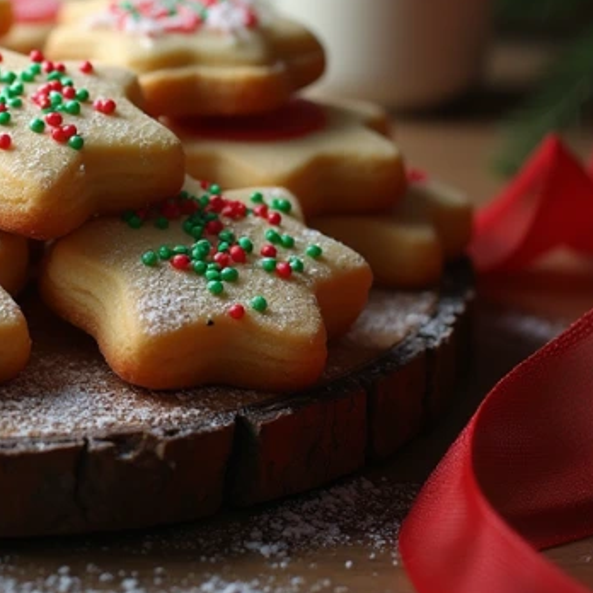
The white iced star cookie @ (x=207, y=290) — real length?
75 millimetres.

Range to the white iced star cookie @ (x=207, y=290)?
582 millimetres.

